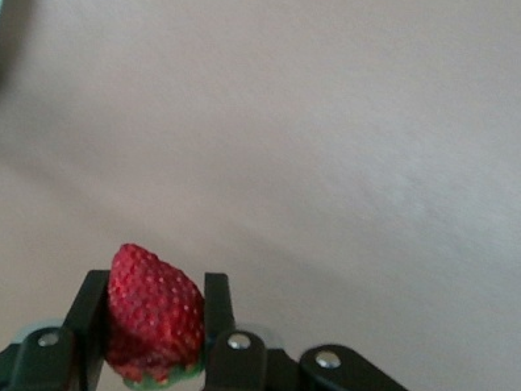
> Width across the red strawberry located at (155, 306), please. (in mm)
26 mm
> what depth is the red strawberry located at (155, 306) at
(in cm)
13.3 cm
